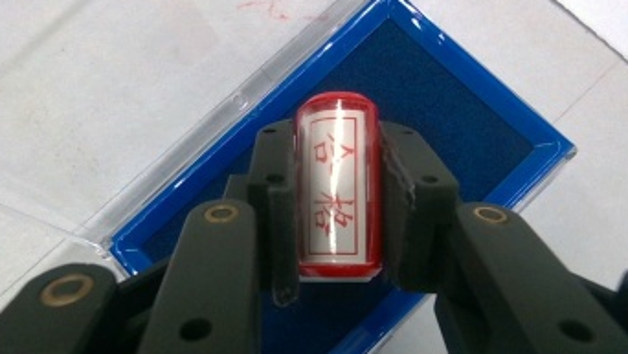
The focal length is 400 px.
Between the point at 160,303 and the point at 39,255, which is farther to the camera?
the point at 39,255

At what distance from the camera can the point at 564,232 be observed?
0.139 m

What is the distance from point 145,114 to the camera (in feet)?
0.506

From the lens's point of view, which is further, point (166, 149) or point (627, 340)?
point (166, 149)

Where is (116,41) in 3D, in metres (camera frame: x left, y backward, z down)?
(0.080, -0.161, -0.055)

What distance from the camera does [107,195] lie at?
0.486 ft

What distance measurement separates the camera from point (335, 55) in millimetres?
139

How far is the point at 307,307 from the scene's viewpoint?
0.404ft

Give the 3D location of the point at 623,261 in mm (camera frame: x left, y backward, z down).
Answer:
(-105, -136, 29)

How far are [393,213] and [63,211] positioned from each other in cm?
12.5

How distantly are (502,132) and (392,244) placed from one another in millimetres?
63

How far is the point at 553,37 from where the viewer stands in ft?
0.503

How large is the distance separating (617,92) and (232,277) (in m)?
0.157

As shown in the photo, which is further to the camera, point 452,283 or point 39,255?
point 39,255

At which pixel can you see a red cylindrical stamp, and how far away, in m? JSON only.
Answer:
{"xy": [336, 195], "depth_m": 0.102}

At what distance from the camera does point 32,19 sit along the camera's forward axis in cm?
16.5

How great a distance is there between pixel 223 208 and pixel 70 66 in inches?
4.81

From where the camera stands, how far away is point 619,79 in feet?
0.487
